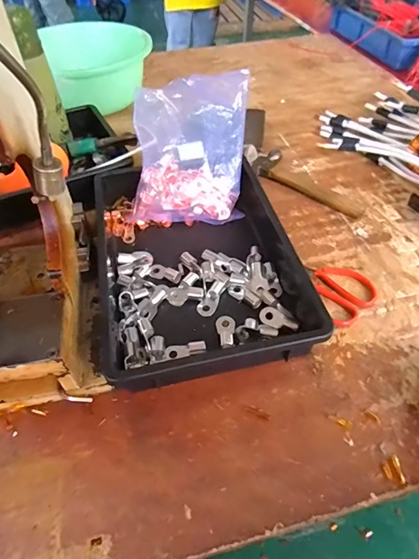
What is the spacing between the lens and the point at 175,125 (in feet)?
1.987

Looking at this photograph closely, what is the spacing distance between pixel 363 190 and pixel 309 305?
0.298 metres

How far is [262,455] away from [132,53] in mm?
844

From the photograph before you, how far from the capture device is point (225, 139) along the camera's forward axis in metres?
0.573

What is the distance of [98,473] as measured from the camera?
0.373 meters

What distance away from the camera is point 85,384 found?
1.383 feet

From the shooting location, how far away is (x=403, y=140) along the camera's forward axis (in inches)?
28.68

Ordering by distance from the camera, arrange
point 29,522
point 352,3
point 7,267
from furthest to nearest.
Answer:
point 352,3 → point 7,267 → point 29,522

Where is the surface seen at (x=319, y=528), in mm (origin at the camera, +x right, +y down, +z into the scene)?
(281, 635, 969)

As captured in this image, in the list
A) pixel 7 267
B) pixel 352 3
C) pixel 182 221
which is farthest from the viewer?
pixel 352 3

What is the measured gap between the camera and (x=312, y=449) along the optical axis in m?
0.385

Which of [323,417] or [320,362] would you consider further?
[320,362]

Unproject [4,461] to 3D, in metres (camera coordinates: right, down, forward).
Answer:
(-0.207, 0.184, 0.383)

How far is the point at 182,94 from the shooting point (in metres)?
0.578

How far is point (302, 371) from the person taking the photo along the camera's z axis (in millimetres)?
440

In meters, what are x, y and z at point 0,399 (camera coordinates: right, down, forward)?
(-0.227, 0.130, 0.413)

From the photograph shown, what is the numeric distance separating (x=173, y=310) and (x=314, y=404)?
8.24 inches

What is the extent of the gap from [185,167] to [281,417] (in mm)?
397

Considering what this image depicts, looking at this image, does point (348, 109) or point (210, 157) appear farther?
point (348, 109)

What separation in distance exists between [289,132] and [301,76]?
1.025ft

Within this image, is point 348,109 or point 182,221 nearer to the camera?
point 182,221

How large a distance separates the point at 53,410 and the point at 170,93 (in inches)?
18.49

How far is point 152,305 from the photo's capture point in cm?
49.0
